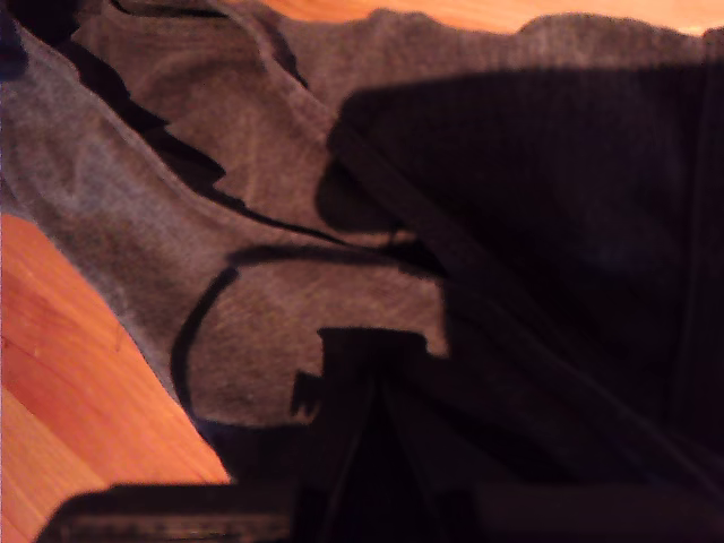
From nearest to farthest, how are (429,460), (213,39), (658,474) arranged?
(429,460)
(658,474)
(213,39)

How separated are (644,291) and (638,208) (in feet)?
0.060

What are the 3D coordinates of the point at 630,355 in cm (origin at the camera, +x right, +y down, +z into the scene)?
(5.9, 1.9, 11.6)

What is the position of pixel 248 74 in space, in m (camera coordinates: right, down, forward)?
(-0.036, -0.059, 0.155)

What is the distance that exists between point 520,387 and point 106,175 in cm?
14.1

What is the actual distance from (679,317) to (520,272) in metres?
0.034

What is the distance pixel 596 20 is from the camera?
11.3cm

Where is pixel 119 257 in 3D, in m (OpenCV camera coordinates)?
(-0.080, -0.005, 0.165)

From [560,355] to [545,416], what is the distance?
0.014m

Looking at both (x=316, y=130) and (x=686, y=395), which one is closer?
(x=686, y=395)

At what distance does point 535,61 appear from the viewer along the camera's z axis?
11.9 cm

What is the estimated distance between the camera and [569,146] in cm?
11.6

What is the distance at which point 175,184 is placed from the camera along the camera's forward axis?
153 millimetres

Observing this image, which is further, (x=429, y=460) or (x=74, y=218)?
(x=74, y=218)

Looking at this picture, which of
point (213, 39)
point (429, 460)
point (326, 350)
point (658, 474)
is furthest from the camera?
point (213, 39)

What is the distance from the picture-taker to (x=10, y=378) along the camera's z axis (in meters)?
0.219

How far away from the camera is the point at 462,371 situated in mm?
117

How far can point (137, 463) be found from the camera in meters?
0.186

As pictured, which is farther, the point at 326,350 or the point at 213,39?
the point at 213,39

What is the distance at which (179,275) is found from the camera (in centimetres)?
15.5

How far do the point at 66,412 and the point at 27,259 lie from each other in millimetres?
64

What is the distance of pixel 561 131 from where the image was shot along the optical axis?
11.6 centimetres

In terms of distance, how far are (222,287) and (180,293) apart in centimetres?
1.6
